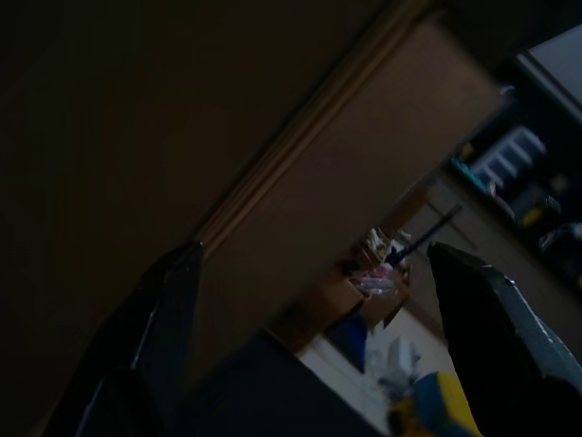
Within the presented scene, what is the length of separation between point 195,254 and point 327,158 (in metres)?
0.103

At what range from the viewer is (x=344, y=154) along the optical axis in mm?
187

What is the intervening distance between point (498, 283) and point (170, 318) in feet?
0.229

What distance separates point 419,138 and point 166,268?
0.136 metres

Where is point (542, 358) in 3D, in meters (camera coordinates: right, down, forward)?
(0.043, 0.024, 0.064)

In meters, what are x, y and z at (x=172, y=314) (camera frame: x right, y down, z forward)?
(-0.026, 0.021, 0.083)

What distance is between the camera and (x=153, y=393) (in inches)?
2.77

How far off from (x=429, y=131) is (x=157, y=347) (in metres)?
0.152

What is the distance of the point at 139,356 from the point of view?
2.71 inches

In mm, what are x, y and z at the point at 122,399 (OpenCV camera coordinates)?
(-30, 32, 68)

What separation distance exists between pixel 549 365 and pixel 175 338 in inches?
2.77

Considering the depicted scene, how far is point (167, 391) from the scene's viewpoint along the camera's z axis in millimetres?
75

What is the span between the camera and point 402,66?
6.67 inches

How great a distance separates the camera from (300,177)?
7.58 inches

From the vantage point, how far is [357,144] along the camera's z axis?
0.606 ft

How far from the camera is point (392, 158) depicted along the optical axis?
0.608 feet

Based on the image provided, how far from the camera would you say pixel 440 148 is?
0.590 feet

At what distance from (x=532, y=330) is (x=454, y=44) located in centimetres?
13.6
